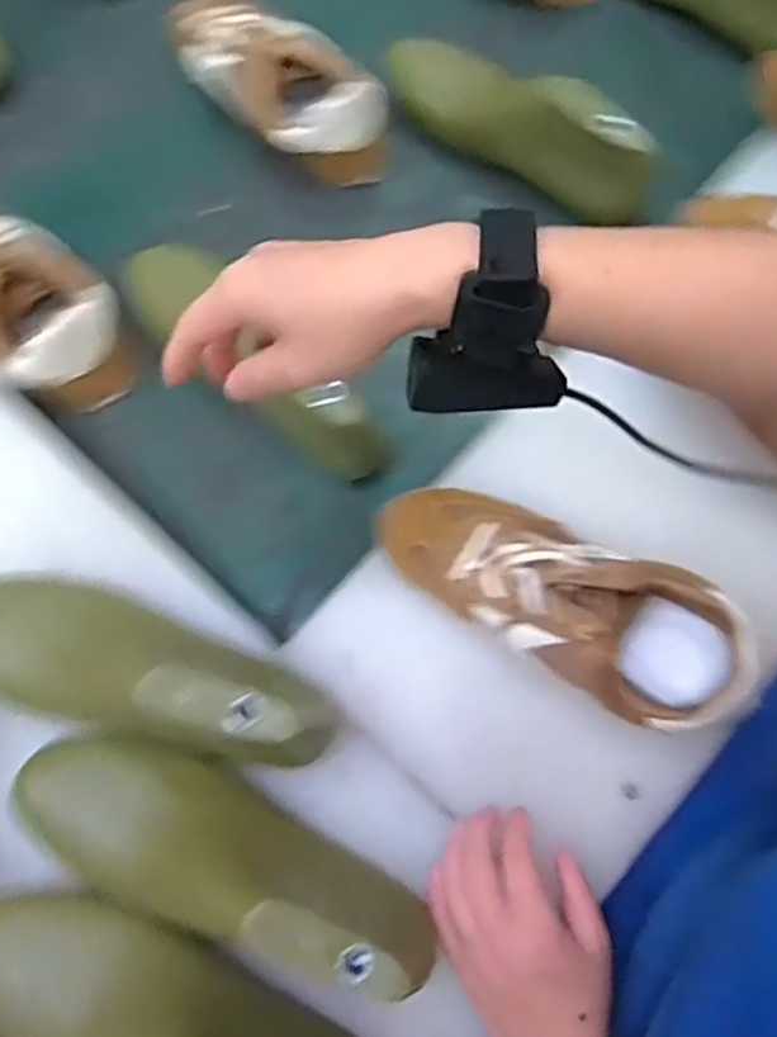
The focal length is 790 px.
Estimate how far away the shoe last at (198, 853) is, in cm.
43.0
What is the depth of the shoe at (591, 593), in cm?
47.9
